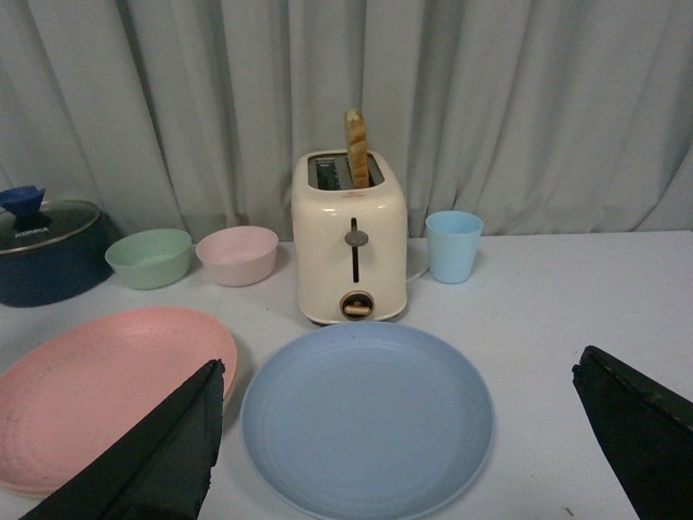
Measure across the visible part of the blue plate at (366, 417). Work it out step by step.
Physical size ≈ 22.0 cm
Edge pixels: (242, 423), (493, 417)
Size in pixels = √((493 − 242)² + (423 − 417)²) = 251 px
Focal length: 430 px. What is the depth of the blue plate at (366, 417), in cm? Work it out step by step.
Distance = focal length × physical size / size in pixels = 430 × 22.0 / 251 = 37.7 cm
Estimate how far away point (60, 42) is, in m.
0.53
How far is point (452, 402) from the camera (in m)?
0.41
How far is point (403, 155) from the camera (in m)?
0.61
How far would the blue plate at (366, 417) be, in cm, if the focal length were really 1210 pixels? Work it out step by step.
Distance = focal length × physical size / size in pixels = 1210 × 22.0 / 251 = 106.1 cm
